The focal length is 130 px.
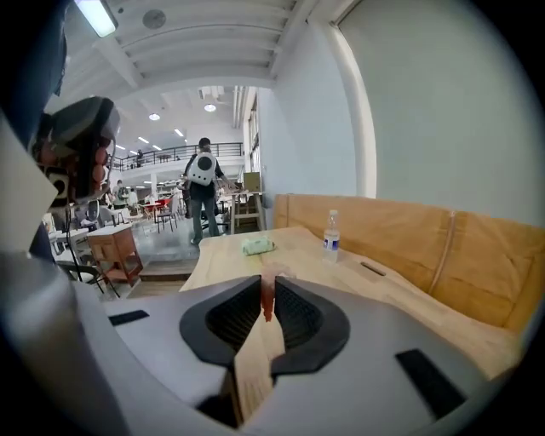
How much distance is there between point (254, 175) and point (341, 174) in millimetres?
2126

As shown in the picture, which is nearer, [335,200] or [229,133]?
[335,200]

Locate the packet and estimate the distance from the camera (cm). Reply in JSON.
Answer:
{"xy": [257, 246], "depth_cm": 65.2}

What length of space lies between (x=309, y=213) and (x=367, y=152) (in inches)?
23.23

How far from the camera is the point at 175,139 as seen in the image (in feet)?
17.519

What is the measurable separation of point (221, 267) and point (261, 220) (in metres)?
1.365

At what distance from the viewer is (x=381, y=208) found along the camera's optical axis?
450 mm

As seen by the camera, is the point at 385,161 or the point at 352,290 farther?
the point at 385,161

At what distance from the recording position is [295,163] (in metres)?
1.273

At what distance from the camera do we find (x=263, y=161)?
2556mm

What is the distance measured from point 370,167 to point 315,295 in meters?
0.829

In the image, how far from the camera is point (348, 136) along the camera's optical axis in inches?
23.36

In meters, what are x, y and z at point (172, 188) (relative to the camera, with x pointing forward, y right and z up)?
(5.824, -5.313, 1.416)

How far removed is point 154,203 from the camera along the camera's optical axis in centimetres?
312.3

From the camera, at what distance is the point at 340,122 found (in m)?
0.622

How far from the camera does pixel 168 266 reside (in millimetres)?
1412

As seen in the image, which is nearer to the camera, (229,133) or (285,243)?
(285,243)

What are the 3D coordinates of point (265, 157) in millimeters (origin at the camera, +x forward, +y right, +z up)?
(2408, -129, 1143)
